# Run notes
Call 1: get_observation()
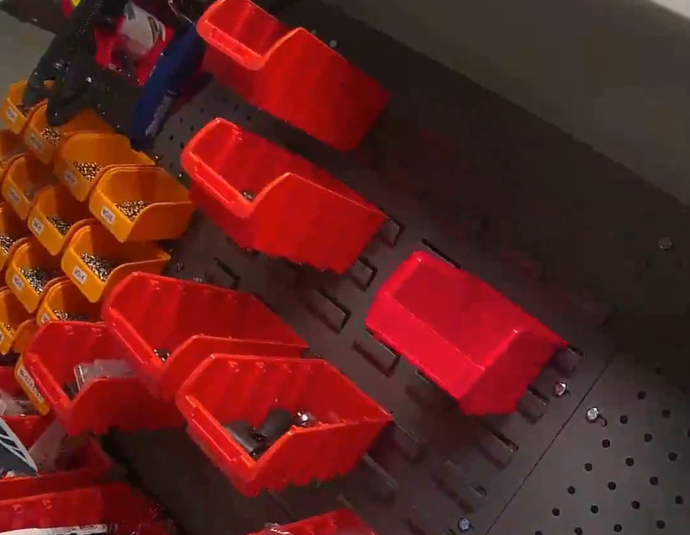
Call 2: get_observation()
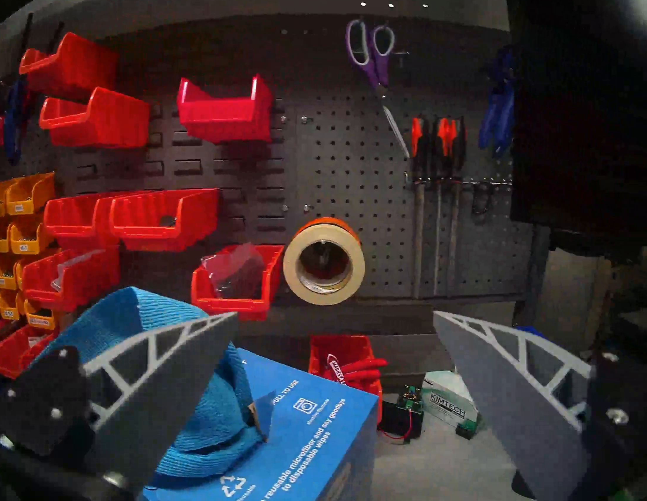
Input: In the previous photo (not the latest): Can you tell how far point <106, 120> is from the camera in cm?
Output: 93.3 cm or so.
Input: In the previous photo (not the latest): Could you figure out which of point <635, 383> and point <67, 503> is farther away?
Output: Point <67, 503> is further.
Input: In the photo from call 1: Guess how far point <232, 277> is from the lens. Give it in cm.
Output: It's 74.0 cm away.
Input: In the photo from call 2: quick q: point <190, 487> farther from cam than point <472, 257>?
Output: nope
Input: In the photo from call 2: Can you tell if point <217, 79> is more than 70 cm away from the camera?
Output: nope
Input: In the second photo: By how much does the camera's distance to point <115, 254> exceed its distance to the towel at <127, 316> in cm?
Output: The gap is 33.4 cm.
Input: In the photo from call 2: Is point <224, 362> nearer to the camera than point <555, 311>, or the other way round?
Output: Point <224, 362> is closer to the camera.
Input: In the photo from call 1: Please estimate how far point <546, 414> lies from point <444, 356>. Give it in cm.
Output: It's about 14.5 cm.
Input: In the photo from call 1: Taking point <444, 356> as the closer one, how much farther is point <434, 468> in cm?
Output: Estimated 12.9 cm.
